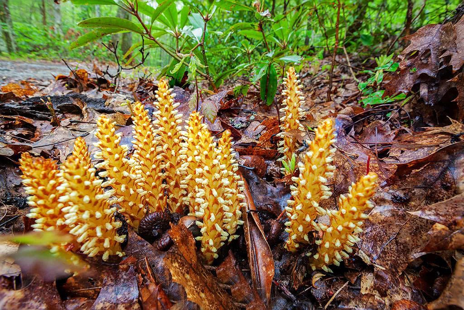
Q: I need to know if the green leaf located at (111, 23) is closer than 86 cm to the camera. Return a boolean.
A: True
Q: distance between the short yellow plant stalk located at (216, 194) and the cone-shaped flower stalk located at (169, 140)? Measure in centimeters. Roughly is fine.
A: 10
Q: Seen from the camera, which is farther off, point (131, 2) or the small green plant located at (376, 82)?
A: small green plant located at (376, 82)
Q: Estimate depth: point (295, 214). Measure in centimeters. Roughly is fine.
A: 29
